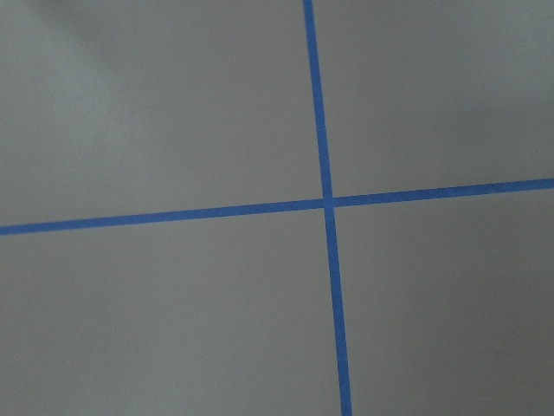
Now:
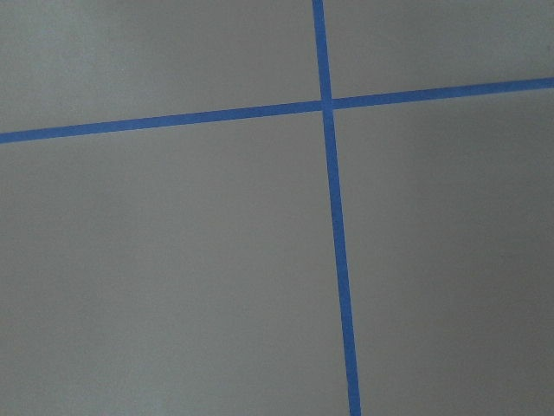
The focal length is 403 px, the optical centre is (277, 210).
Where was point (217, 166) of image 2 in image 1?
[227, 258]
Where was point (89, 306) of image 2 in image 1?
[107, 386]
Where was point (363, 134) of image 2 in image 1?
[361, 230]
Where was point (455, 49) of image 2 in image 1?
[448, 152]
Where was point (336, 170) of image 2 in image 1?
[336, 263]
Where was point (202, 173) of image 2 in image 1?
[212, 264]
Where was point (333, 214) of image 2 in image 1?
[334, 305]
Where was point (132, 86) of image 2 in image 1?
[151, 183]
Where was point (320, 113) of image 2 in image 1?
[322, 210]
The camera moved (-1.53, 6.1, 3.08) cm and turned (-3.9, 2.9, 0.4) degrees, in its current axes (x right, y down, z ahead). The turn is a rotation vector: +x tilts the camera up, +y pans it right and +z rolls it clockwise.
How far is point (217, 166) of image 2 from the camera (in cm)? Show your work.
In image 1: (227, 258)
Lens distortion: small
With the camera's turn undone = (227, 258) rotated by (3.9, -2.9, -0.4) degrees = (207, 231)
Parallax in y = 231 - 166 = 65 px
Pixels from centre = 231 - 210 = 21 px
Depth = (focal length · move down - pixels from centre · move ahead) / parallax = (403 · 6.1 - 21 · 3.08) / 65 = (2458.3 - 64.68) / 65 = 2393.62 / 65 = 36.8 cm
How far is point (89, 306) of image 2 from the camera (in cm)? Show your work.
In image 1: (107, 386)
Lens distortion: small
With the camera's turn undone = (107, 386) rotated by (3.9, -2.9, -0.4) degrees = (89, 359)
Parallax in y = 359 - 306 = 53 px
Pixels from centre = 359 - 210 = 149 px
Depth = (focal length · move down - pixels from centre · move ahead) / parallax = (403 · 6.1 - 149 · 3.08) / 53 = (2458.3 - 458.92) / 53 = 1999.38 / 53 = 37.7 cm
